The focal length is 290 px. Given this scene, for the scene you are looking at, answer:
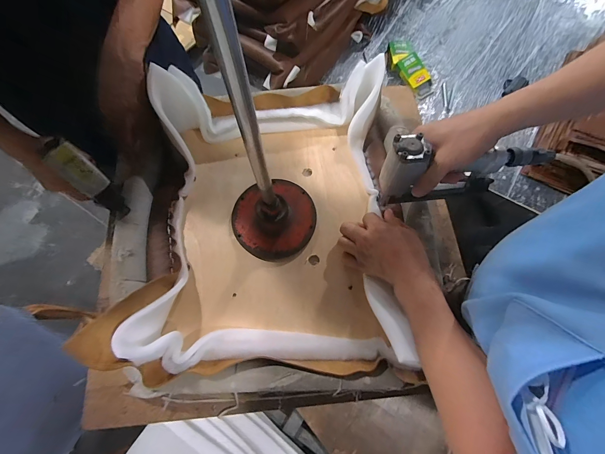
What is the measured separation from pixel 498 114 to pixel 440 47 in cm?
96.4

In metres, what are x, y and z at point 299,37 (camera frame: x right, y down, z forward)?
(-0.009, -0.528, 0.812)

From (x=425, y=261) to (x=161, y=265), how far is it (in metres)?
0.419

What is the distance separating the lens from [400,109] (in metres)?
0.681

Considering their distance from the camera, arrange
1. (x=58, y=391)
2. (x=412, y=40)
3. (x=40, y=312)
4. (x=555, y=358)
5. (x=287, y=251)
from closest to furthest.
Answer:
(x=555, y=358) → (x=287, y=251) → (x=58, y=391) → (x=40, y=312) → (x=412, y=40)

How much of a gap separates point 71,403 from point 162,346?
0.642 meters

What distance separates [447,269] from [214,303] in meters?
0.415

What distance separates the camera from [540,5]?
115.8 centimetres

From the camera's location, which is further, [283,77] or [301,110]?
[283,77]

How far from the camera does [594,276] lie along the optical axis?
20.7 cm

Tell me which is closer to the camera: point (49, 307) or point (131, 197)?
point (131, 197)

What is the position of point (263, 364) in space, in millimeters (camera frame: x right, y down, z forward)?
(-56, 200, 426)

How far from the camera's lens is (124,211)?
493 mm

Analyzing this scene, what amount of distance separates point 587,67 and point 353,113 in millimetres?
338

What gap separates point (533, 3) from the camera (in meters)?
1.159

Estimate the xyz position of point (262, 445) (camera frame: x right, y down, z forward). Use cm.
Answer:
(-13.3, 72.4, 96.6)

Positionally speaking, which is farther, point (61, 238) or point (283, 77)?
point (61, 238)

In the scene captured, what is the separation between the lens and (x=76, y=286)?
1.522 meters

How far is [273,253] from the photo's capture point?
0.493 metres

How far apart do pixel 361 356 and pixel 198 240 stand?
1.082ft

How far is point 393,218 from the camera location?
0.474 meters

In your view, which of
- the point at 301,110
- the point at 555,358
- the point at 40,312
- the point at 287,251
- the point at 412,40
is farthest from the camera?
the point at 412,40

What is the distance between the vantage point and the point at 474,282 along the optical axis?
38.0 cm
